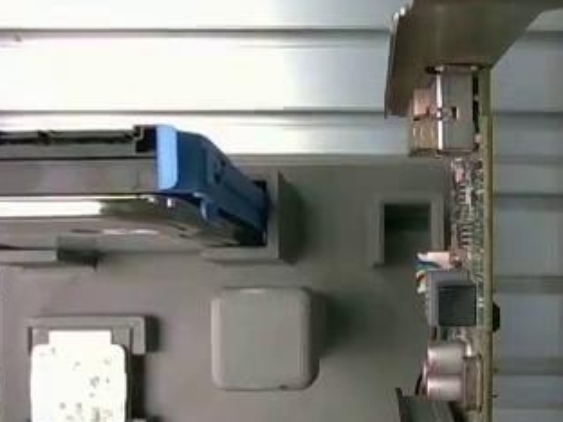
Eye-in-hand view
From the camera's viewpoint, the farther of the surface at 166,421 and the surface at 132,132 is the surface at 166,421.
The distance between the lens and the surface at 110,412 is 331 mm.
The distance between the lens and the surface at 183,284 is 349 mm.
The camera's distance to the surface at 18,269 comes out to 359 mm.
